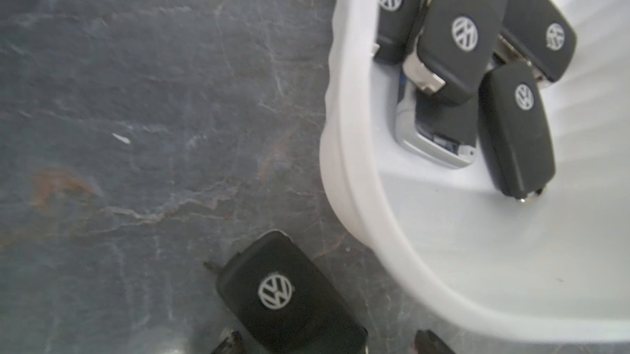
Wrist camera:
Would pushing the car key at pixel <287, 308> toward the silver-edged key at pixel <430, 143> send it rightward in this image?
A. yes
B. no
A
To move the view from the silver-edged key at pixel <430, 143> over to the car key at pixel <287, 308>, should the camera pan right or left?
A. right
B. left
B
